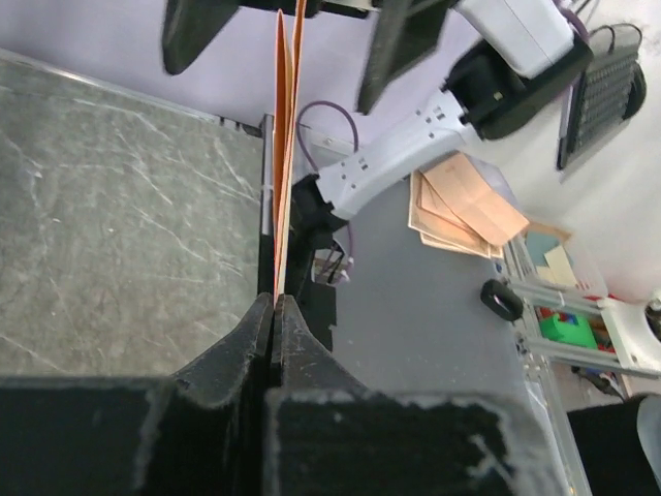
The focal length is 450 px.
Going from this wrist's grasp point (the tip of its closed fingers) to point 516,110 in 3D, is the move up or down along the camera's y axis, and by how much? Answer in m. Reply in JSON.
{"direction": "up", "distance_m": 0.163}

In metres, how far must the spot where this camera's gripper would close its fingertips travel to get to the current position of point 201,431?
0.10

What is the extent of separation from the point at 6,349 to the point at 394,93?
2.334ft

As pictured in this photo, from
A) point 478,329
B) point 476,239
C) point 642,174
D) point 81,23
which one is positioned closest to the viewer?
point 81,23

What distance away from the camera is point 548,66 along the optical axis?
0.45 m

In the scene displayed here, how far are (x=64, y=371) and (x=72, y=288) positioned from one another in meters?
0.10

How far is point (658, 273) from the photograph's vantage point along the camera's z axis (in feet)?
6.69

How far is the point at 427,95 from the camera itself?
0.83 m

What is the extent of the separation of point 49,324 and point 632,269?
2193mm

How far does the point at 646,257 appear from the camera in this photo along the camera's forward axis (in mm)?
1910

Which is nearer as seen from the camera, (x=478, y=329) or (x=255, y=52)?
(x=255, y=52)

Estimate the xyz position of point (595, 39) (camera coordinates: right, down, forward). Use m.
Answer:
(0.395, -0.312, 0.696)

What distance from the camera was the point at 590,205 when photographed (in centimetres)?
155.0

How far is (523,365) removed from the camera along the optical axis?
833 mm

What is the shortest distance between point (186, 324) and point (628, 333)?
886 mm

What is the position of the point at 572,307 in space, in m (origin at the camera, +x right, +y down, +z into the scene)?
(0.509, 0.125, 0.977)

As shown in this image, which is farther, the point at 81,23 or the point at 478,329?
the point at 478,329

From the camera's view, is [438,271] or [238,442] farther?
[438,271]

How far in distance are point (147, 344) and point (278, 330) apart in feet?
1.59

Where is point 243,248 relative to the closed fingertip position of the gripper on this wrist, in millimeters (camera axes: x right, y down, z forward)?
(-115, -18, 522)

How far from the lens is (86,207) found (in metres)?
0.58

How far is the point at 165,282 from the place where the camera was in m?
0.58

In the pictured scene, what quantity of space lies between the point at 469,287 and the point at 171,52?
799 millimetres

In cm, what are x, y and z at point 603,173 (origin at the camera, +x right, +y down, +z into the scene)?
(82.7, -22.8, 141.6)

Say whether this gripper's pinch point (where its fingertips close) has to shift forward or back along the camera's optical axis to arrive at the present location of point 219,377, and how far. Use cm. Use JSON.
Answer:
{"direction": "back", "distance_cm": 7.0}

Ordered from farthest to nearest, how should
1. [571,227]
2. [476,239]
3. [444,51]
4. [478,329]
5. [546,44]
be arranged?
1. [571,227]
2. [476,239]
3. [478,329]
4. [444,51]
5. [546,44]

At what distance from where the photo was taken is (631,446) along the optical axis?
93.8 centimetres
